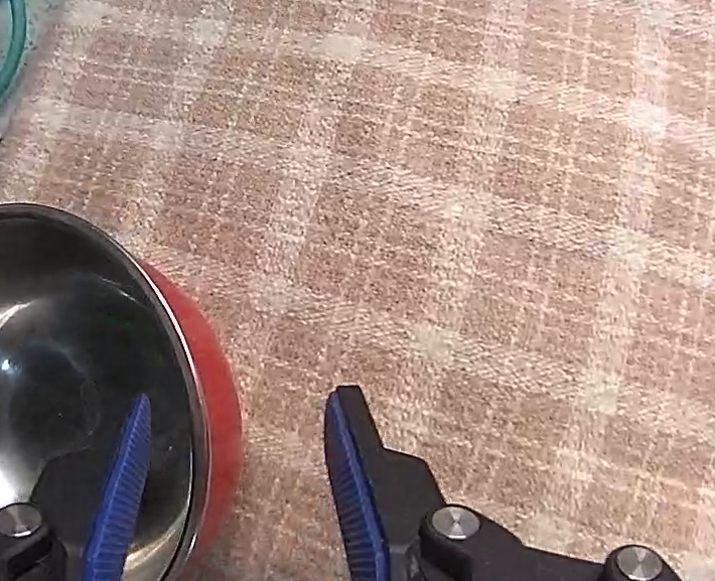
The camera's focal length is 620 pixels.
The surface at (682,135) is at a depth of 16 centimetres.
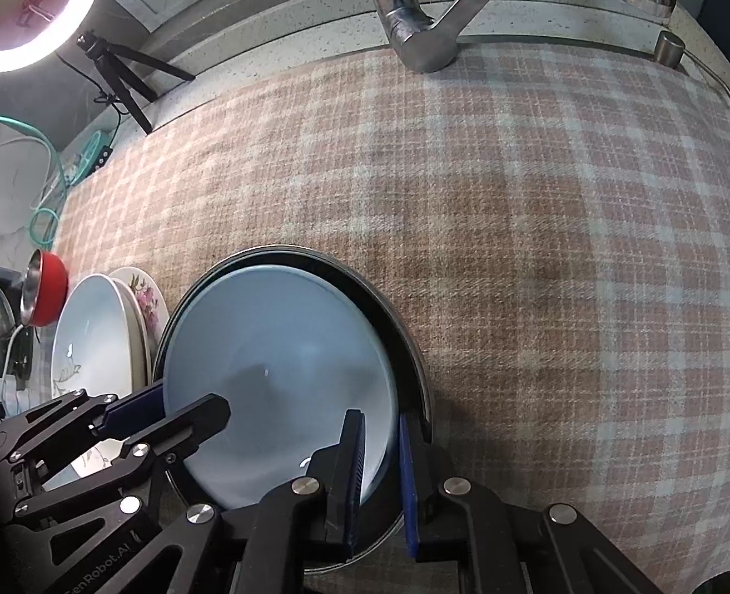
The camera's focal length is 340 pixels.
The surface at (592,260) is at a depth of 17 centimetres.
